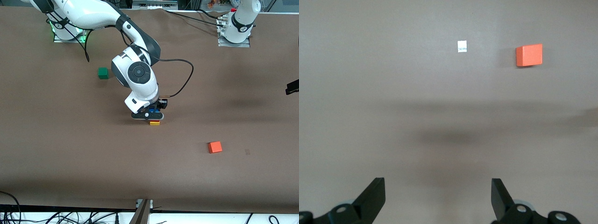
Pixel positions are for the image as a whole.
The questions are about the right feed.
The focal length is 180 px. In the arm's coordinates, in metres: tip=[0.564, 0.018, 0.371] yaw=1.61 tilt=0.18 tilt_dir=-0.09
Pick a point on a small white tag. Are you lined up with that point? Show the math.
Small white tag: pixel (462, 45)
Where the gripper would land: (449, 101)
Error right in the picture ≈ 0.039 m
Error up in the picture ≈ 0.153 m
Picture right, in the arm's axes = (cos(yaw), sin(yaw)) = (cos(1.61), sin(1.61)) = (-0.039, 0.999)
Picture up, in the arm's axes = (-sin(yaw), cos(yaw)) = (-0.999, -0.039)
Move = error right × picture right + error up × picture up = 0.039 × (-0.039, 0.999) + 0.153 × (-0.999, -0.039) = (-0.154, 0.033) m
New position = tip + move = (0.564, 0.018) + (-0.154, 0.033) = (0.410, 0.051) m
Distance to move = √((-0.154)² + 0.033²) = 0.157 m
Lined up (within 0.02 m)? 0.157 ≥ 0.02, so no
